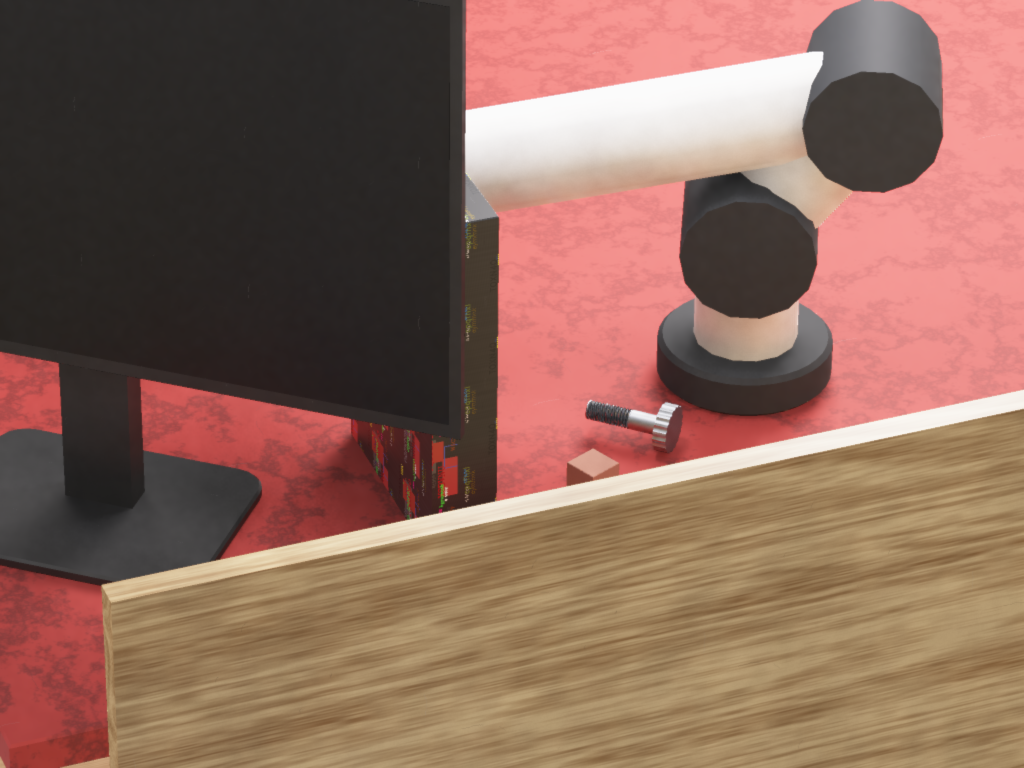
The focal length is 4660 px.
- Please tell me the depth of the spot at x=474, y=429 as seen from the camera.
- Approx. 344 centimeters.
- What's the camera's distance to the bolt at x=642, y=422?
- Approx. 361 centimeters.
- What's the spatial distance between the spot at x=539, y=126 and the bolt at x=642, y=422?
- Approx. 25 centimeters.
- Range to the spot at x=1023, y=765?
- Approx. 323 centimeters.
- What's the spatial distance between the spot at x=926, y=424 and the spot at x=559, y=74?
- Approx. 115 centimeters.
- depth of the spot at x=539, y=126
- Approx. 356 centimeters.
